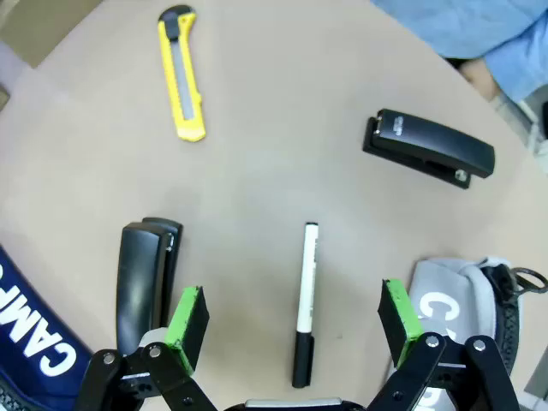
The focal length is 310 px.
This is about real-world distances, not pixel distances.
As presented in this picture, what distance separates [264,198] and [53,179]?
192mm

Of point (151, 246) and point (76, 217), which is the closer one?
point (151, 246)

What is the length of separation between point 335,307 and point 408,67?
25.0 cm

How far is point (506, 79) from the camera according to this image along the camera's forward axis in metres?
0.337

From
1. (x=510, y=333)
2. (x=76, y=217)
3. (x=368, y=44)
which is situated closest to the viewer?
(x=510, y=333)

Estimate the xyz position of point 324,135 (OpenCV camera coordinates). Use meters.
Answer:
(0.044, -0.066, 0.262)

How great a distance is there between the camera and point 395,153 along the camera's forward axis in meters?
0.263

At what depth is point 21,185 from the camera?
225 mm

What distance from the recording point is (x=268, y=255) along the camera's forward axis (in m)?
0.247

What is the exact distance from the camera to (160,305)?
0.203 metres

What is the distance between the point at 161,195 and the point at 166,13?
177 millimetres

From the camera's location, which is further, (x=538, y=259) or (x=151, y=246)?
(x=538, y=259)

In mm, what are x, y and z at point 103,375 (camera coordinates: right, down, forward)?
(-53, 51, 77)

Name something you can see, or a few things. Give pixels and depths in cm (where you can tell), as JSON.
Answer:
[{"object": "black stapler", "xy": [145, 279], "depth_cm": 18.3}, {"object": "yellow-and-black utility knife", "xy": [181, 77], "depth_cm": 25.1}, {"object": "black-and-white marker", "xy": [303, 300], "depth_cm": 24.1}, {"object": "navy zip pouch", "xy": [33, 342], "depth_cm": 18.4}, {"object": "grey pouch", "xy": [455, 300]}]

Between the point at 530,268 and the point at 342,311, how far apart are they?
251 millimetres

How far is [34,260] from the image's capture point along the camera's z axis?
22.1 centimetres

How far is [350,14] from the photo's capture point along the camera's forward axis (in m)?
0.280

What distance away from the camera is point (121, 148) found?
0.240m
